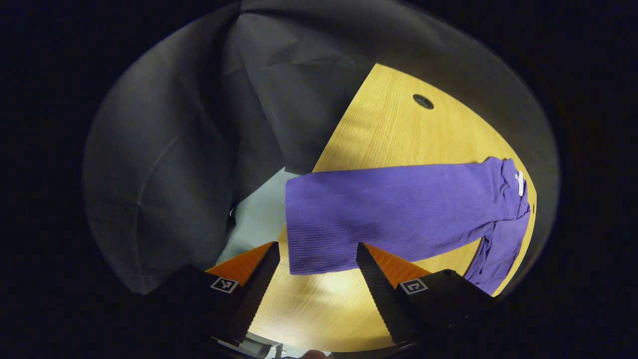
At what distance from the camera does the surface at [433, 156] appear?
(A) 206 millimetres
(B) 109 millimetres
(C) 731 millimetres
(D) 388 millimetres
(A)
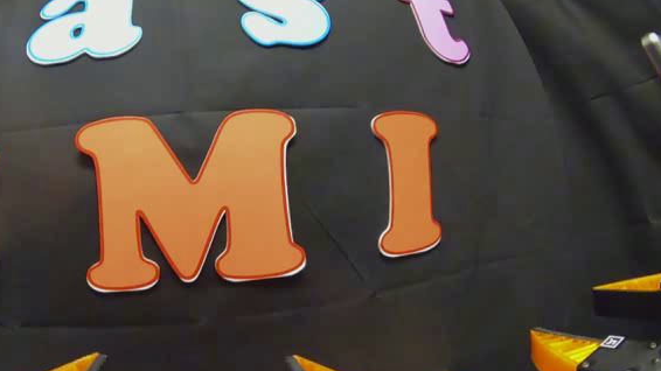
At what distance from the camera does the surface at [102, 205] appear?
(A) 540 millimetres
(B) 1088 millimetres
(A)
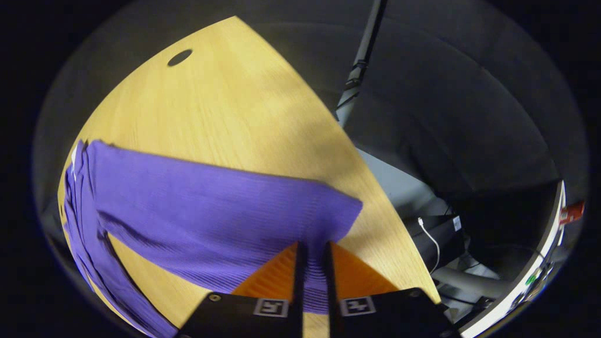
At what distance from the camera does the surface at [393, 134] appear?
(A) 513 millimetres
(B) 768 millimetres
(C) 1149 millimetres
(B)
